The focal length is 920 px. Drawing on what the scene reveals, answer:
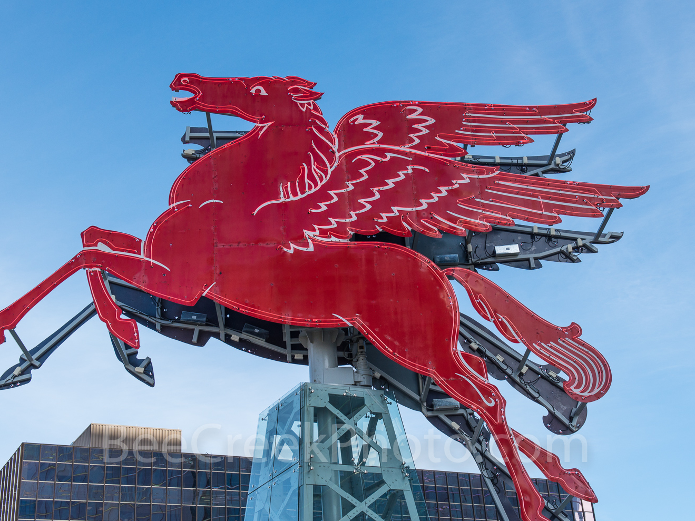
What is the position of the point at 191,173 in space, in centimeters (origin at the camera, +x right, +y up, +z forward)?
(-363, 203, 2121)

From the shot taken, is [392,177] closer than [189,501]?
Yes

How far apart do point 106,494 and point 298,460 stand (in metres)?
38.9

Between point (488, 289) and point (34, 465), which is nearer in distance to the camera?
point (488, 289)

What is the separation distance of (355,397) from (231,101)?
298 inches

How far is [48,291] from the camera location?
1988cm

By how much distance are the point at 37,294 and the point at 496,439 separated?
10376 mm

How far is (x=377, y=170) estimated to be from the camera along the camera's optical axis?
72.2 feet

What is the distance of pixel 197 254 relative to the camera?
67.3 feet

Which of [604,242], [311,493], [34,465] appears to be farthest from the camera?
[34,465]

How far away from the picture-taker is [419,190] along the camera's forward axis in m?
22.0

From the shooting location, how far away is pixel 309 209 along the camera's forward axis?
21.3m

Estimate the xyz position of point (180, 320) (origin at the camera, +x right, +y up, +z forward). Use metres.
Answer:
(-3.91, -1.39, 21.46)

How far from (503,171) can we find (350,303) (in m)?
6.24

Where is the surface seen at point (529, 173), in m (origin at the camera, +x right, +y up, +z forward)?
(4.76, 2.27, 23.87)

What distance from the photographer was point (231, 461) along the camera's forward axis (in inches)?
2302

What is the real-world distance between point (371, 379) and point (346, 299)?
2319 mm

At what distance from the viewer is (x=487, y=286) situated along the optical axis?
836 inches

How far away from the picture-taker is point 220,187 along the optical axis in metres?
21.3

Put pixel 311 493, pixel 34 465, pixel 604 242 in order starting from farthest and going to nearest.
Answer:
1. pixel 34 465
2. pixel 604 242
3. pixel 311 493

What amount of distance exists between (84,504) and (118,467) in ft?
9.74

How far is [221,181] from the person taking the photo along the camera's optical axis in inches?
840
